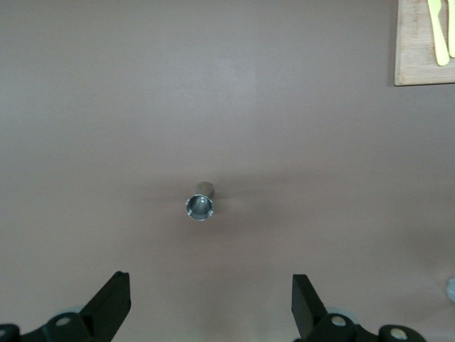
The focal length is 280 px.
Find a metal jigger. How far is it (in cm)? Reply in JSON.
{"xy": [200, 206], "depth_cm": 50.3}
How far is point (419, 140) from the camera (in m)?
0.580
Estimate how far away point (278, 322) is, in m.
0.665
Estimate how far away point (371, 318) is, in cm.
66.6
